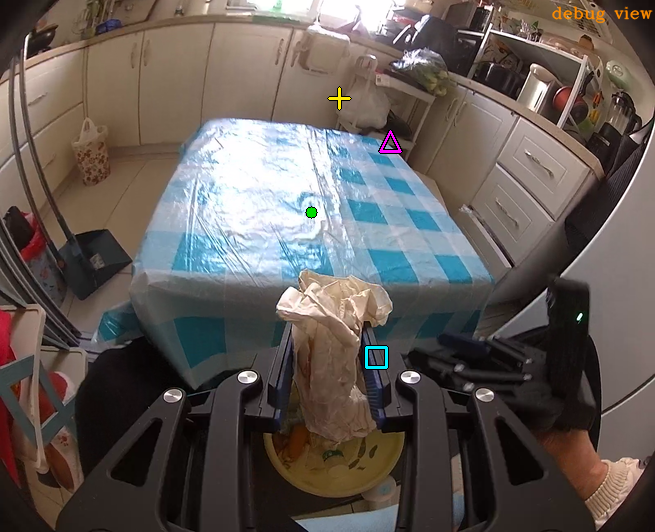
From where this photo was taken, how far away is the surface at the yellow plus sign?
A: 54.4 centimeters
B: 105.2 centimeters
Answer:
B
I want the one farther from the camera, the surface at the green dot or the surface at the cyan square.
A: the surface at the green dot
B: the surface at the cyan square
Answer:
A
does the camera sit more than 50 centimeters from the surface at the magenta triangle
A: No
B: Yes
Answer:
B
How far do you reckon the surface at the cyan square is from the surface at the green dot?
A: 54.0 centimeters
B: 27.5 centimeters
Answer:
B
